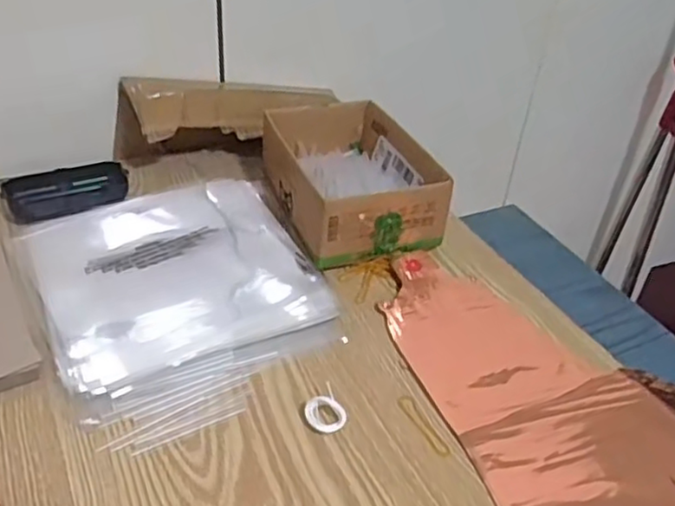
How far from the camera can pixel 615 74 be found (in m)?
1.167

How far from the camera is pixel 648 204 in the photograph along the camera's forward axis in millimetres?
1159

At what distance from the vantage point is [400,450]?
44.4 cm

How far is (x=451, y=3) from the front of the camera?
992 millimetres

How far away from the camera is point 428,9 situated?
1.019 m

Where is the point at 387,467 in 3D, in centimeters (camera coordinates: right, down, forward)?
(3.3, 14.0, 43.2)

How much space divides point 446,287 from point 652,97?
2.417 ft

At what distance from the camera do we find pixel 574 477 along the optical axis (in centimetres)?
42.2

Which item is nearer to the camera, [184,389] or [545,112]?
[184,389]

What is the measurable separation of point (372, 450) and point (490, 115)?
737 millimetres

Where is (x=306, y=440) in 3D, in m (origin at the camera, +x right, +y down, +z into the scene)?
(-0.021, 0.126, 0.444)

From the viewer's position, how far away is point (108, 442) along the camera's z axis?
0.431 m

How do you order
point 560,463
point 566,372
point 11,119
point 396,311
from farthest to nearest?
point 11,119 → point 396,311 → point 566,372 → point 560,463

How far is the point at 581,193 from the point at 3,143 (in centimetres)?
102.5

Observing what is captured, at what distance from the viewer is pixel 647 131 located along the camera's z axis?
113.3cm

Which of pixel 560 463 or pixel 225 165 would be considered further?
pixel 225 165

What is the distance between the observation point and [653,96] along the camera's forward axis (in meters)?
1.101

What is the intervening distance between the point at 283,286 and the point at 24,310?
20.0cm

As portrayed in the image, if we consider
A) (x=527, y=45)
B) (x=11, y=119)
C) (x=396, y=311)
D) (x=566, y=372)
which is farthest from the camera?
(x=527, y=45)

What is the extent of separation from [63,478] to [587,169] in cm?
112.5

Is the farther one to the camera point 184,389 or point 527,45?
point 527,45

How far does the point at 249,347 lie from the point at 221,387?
40mm

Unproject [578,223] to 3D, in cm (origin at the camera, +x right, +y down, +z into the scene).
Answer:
(48.0, -6.0, 132.5)
